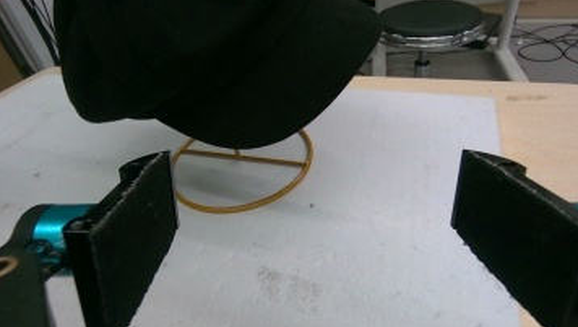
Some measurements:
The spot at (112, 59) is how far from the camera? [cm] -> Approx. 21.0 centimeters
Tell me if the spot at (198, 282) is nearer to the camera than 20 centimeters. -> No
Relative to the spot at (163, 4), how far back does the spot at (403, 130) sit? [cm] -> Approx. 18.3 centimeters
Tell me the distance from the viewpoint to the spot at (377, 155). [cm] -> Approx. 35.5 centimeters
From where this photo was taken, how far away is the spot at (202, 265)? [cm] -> Approx. 28.0 centimeters
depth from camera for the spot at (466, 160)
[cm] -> Approx. 9.7 centimeters
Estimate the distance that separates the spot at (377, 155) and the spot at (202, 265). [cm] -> Approx. 19.6 centimeters
